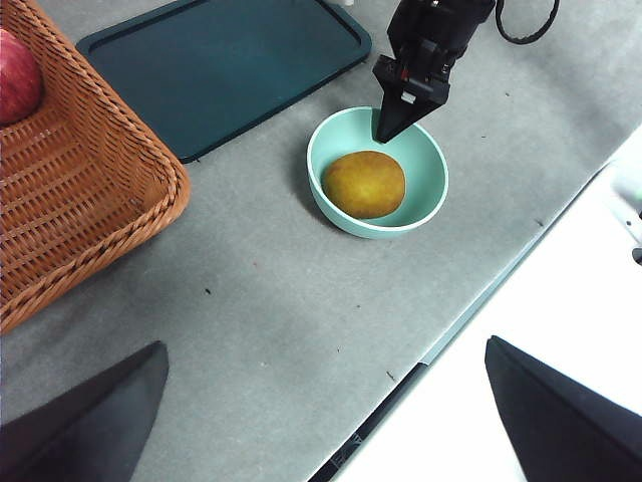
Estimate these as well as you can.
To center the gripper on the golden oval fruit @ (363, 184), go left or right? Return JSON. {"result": "right"}
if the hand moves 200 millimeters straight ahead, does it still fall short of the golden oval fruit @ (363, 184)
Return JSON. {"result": true}
